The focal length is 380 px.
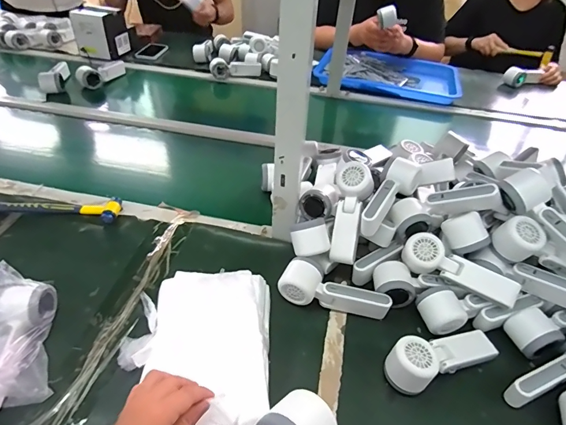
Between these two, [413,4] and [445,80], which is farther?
[413,4]

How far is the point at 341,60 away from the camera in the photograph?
1153 millimetres

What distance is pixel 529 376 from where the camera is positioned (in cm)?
48.6

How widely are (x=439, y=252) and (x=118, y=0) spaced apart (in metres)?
1.71

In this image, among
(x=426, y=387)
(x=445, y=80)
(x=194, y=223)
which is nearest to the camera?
(x=426, y=387)

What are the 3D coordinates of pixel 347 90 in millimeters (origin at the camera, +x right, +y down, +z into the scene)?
(208, -390, 1212)

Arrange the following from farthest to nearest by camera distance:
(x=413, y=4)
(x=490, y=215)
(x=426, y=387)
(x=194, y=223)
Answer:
(x=413, y=4) > (x=194, y=223) > (x=490, y=215) > (x=426, y=387)

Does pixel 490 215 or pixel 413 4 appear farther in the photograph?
pixel 413 4

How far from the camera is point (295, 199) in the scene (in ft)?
2.08

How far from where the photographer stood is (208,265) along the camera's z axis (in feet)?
2.11

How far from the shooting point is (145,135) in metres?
2.71

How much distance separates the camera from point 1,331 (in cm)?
47.9

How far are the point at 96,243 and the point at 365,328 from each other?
484 mm

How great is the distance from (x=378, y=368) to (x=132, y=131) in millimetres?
2573

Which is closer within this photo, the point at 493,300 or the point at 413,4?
the point at 493,300

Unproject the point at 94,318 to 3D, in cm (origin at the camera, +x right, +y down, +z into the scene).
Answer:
(-28.0, 15.7, 56.1)

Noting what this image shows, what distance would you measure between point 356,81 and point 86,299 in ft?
3.30

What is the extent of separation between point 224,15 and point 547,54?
1.30 m

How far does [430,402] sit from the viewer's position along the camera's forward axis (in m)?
0.50

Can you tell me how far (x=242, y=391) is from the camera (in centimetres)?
45.6

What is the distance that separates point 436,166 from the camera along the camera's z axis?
0.66 meters

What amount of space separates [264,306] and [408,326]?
22.3 centimetres

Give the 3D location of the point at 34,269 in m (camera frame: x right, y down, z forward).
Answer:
(-0.408, 0.094, 0.620)
